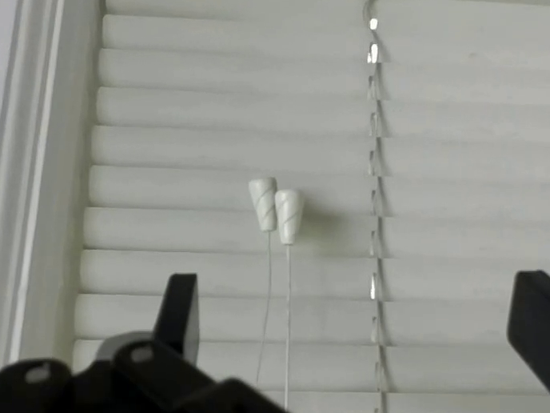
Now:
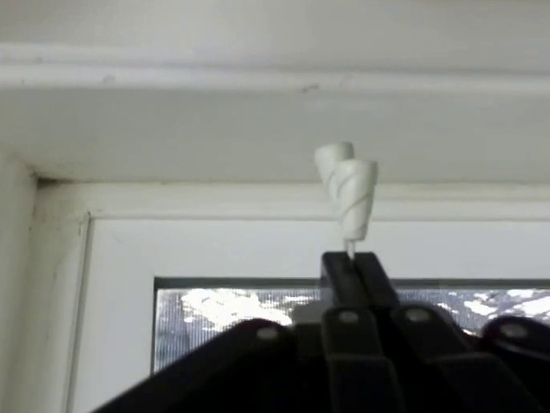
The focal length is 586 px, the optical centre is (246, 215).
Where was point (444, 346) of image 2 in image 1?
on the gripper
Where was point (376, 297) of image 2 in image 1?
on the gripper
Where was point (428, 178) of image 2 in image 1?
out of view
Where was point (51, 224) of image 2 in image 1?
out of view
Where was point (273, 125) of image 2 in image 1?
out of view
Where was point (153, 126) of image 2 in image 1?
out of view
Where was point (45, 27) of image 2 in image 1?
out of view
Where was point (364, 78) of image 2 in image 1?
out of view
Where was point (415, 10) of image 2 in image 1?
out of view
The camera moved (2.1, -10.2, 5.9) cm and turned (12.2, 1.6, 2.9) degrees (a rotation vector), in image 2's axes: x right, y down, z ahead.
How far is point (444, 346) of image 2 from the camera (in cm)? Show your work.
Match in image 1: it moves with the camera, so can't triangulate
Estimated depth: about 11.4 cm
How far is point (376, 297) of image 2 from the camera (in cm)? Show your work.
Match in image 1: it moves with the camera, so can't triangulate
Estimated depth: about 13.9 cm
